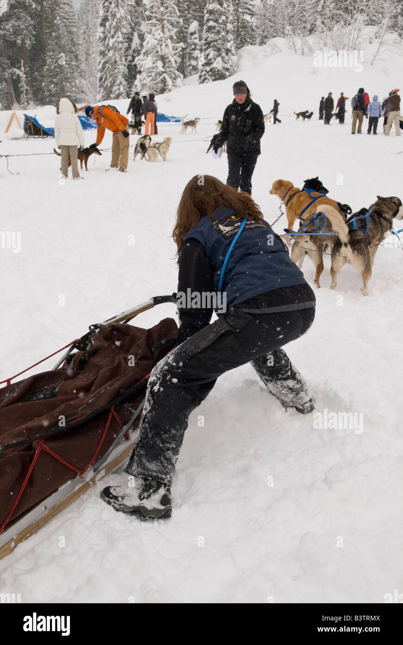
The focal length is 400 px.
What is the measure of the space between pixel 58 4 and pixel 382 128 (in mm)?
26169

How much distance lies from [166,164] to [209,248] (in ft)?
33.3

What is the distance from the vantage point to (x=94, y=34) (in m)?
42.9

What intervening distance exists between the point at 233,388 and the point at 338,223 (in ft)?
6.96

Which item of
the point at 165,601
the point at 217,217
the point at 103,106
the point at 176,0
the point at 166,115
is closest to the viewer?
the point at 165,601

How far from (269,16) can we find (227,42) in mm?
10553

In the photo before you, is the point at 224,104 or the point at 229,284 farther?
the point at 224,104

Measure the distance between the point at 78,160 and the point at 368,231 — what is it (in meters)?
8.09

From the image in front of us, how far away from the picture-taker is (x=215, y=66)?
93.7 ft

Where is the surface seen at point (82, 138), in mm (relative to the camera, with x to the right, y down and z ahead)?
(-2423, -3722, 8117)

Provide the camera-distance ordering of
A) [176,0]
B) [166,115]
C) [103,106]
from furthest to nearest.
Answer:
[176,0] > [166,115] > [103,106]

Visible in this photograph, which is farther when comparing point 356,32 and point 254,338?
point 356,32

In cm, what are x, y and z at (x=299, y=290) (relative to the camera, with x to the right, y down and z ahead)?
(44, -14, 178)

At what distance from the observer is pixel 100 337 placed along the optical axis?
245 centimetres

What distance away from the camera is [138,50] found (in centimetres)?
2831

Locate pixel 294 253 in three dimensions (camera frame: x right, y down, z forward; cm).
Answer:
(109, -80, 465)

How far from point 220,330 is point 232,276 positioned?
244mm

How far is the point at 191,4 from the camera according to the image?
97.7 feet

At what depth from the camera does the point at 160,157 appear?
1249 centimetres

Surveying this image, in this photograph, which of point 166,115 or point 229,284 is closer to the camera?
point 229,284

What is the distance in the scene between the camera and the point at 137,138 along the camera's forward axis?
1568 centimetres

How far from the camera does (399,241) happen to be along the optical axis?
4676 millimetres

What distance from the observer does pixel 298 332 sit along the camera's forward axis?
1.80m
